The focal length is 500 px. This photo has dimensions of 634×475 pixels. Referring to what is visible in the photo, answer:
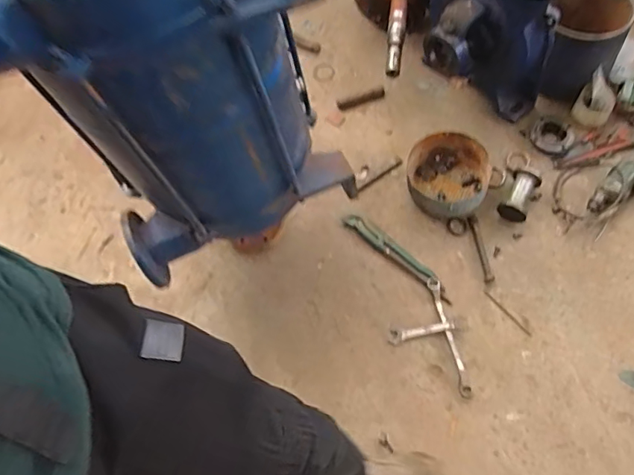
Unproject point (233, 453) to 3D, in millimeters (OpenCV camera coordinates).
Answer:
(-98, 266, 650)

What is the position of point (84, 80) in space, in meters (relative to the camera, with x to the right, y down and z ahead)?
(-0.311, -0.216, 0.729)

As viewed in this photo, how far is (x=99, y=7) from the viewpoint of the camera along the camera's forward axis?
2.167 feet

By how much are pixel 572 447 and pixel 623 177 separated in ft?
2.593

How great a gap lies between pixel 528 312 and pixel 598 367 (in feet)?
0.719

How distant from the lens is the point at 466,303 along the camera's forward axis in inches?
52.95

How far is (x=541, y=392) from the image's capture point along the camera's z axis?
3.985 ft

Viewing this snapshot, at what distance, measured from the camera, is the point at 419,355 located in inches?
51.30

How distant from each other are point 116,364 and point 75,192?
1.275 metres

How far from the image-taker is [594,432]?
1.149 m

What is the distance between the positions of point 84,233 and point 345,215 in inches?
30.99

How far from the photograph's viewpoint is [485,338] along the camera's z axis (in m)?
1.300

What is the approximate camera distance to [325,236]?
1.482 m

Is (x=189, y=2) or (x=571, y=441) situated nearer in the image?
(x=189, y=2)

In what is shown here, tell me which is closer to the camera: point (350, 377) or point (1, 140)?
point (350, 377)

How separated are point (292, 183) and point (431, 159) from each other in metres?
0.594

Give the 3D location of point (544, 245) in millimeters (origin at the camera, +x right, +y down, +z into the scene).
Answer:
(674, 25, 1388)

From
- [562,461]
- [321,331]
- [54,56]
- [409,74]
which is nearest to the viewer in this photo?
[54,56]

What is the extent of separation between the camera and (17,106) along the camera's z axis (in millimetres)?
1790

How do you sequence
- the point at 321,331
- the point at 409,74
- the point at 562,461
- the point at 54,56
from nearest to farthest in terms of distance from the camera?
the point at 54,56 < the point at 562,461 < the point at 321,331 < the point at 409,74

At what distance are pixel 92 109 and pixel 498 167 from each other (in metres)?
1.145

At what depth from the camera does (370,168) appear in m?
1.560

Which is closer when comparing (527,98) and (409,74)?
(527,98)
